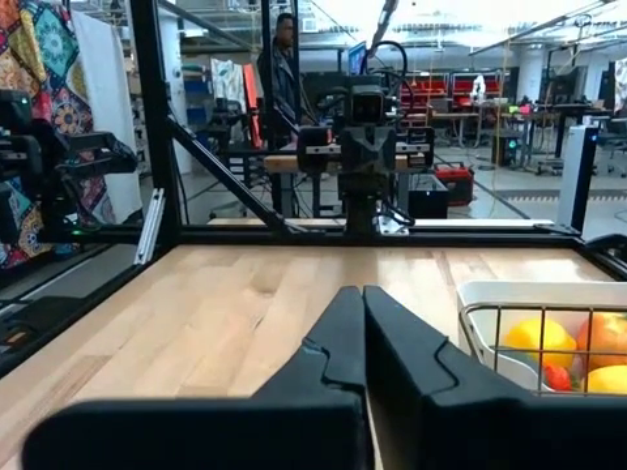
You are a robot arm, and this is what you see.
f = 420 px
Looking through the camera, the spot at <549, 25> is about 13.5 ft away.
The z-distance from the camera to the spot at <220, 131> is 7.6 ft.
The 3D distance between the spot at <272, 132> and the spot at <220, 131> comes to 1.0 ft.
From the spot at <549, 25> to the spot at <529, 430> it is 16.9 ft.
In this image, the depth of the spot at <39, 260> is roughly 8.3 ft.
